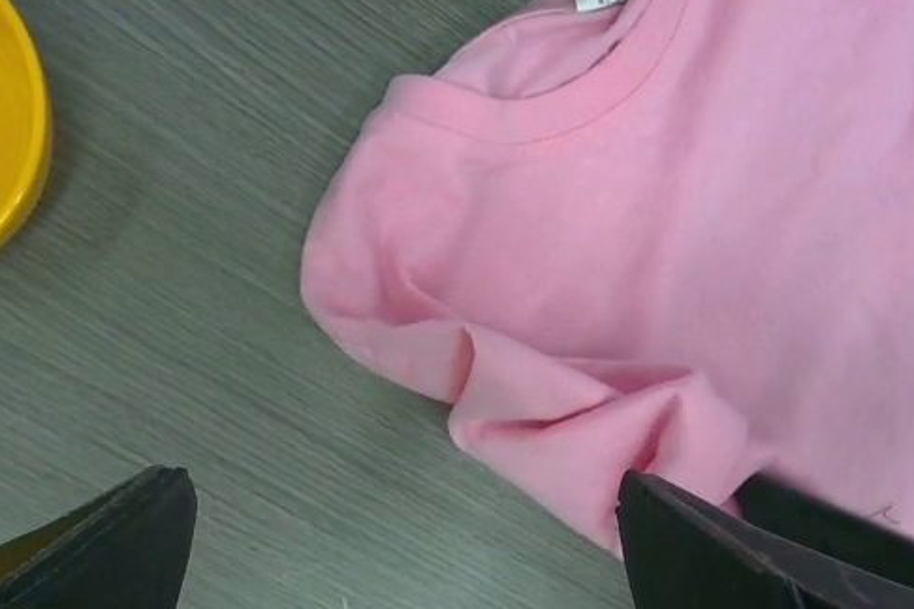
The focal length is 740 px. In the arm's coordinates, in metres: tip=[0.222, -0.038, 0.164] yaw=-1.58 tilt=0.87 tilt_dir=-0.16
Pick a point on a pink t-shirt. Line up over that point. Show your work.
Pink t-shirt: at (689, 234)
Spot straight below the gripper: (341, 438)
Gap right in the image ≈ 0.148 m
Gap up in the image ≈ 0.086 m
Image right, in the arm's axes = (cos(yaw), sin(yaw)) = (cos(-1.58), sin(-1.58)) = (-0.009, -1.000)
Image up, in the arm's axes = (-sin(yaw), cos(yaw)) = (1.000, -0.009)
Move = gap right × image right + gap up × image up = 0.148 × (-0.009, -1.000) + 0.086 × (1.000, -0.009) = (0.085, -0.149) m
Target = tip + move = (0.222, -0.038) + (0.085, -0.149) = (0.307, -0.187) m
Distance to move = √(0.085² + (-0.149)²) = 0.172 m
Lined up before the move (within 0.02 m)? 0.172 ≥ 0.02, so no
